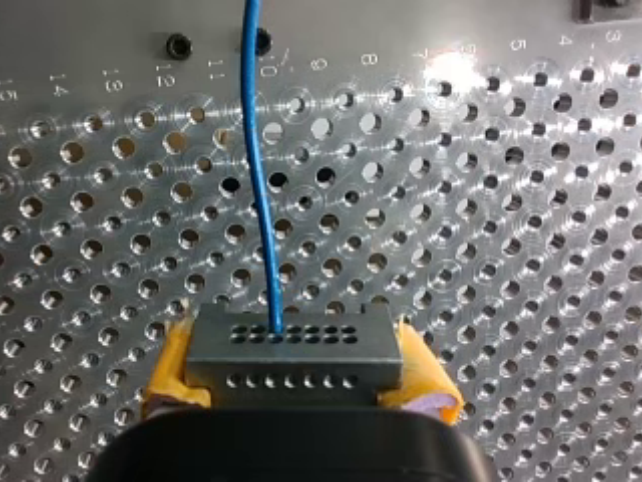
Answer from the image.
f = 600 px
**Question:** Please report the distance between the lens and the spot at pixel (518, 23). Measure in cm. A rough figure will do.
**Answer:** 25

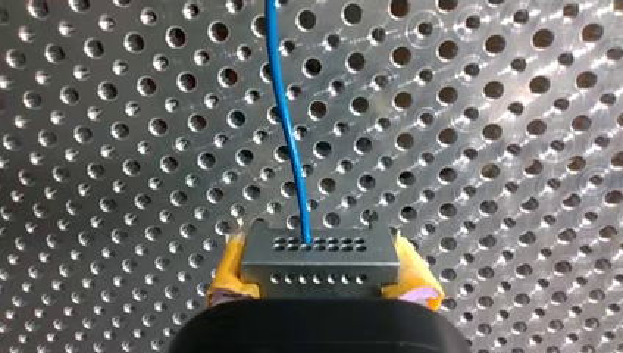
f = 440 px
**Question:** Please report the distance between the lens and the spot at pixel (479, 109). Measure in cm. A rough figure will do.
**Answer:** 21

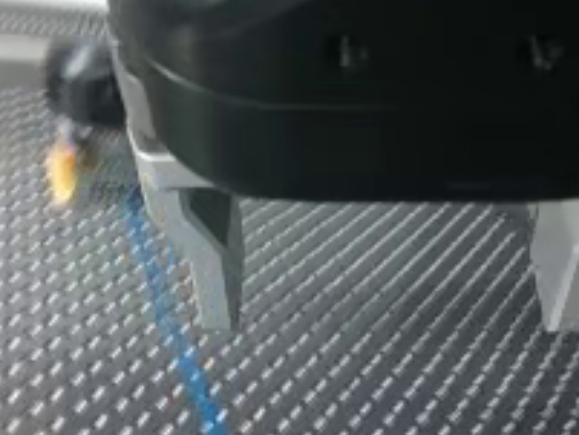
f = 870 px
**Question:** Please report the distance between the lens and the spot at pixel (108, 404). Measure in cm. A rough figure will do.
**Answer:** 44

